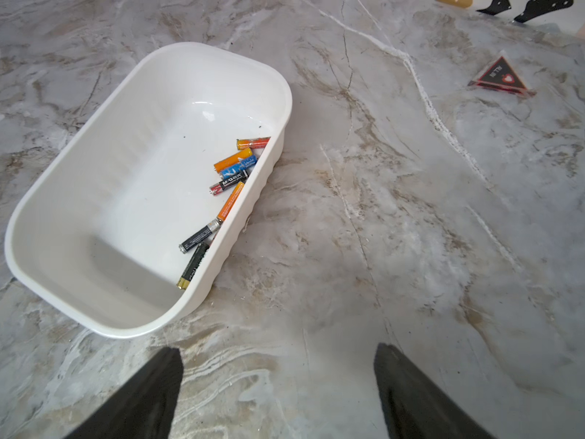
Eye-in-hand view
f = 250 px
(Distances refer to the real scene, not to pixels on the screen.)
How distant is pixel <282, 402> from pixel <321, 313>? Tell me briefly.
Close to 0.071 m.
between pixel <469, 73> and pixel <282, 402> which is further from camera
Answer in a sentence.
It would be pixel <469, 73>.
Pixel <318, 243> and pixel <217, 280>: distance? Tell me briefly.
Approximately 0.101 m.
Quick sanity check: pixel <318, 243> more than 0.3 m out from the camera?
No
